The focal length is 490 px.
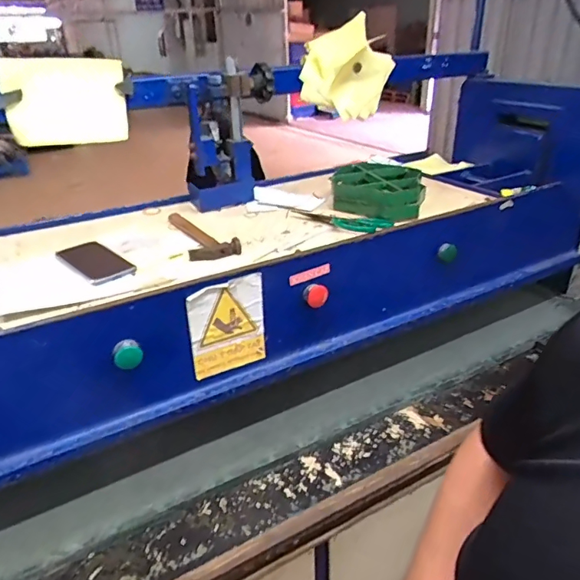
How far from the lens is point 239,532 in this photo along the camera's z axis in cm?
74.5

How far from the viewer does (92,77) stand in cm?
89.6

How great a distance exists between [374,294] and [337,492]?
373mm

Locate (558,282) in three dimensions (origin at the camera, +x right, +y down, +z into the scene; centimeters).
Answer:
(71.2, -1.9, 129.5)

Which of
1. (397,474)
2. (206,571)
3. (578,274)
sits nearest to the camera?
(206,571)

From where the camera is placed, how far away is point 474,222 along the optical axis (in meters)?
1.06

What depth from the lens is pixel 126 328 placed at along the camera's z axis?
71.6 cm

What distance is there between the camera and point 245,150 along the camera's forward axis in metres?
1.06

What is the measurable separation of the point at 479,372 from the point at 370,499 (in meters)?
0.42

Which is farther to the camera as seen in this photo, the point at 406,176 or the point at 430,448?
the point at 406,176

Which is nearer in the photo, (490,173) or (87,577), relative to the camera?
(87,577)

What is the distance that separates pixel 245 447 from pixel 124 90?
0.71 meters

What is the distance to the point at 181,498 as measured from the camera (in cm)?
78.8

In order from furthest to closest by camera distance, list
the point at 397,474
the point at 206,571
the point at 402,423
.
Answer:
the point at 402,423, the point at 397,474, the point at 206,571

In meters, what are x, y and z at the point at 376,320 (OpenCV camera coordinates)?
(0.173, 0.061, 0.980)

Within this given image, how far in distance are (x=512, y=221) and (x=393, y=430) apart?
0.55 meters

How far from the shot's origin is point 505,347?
1113mm

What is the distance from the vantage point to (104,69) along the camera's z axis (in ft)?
2.97

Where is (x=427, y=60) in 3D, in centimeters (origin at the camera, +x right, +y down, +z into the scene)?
(36.7, -61.0, 130.1)

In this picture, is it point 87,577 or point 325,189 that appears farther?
point 325,189

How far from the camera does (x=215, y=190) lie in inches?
43.48

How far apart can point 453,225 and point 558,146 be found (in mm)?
476

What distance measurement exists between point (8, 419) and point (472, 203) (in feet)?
3.09
